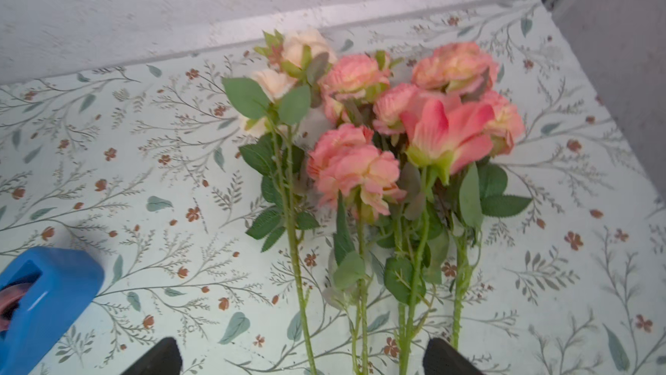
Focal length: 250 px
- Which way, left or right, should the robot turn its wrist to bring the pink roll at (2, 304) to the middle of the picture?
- Left
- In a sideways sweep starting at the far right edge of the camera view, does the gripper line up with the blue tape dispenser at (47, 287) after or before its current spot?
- After
